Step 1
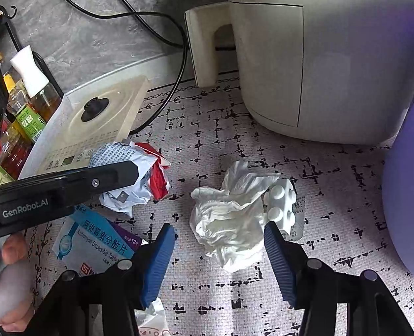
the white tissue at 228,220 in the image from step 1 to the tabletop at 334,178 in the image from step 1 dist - 107mm.
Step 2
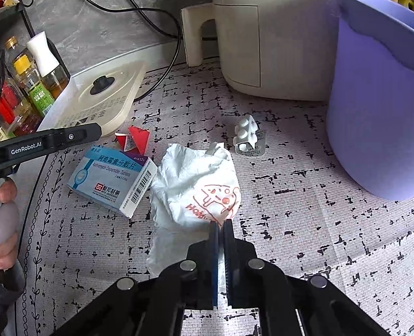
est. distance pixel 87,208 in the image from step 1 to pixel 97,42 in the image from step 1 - 305mm.
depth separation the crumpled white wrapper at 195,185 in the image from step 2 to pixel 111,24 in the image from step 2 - 191mm.
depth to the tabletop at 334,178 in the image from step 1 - 160mm.
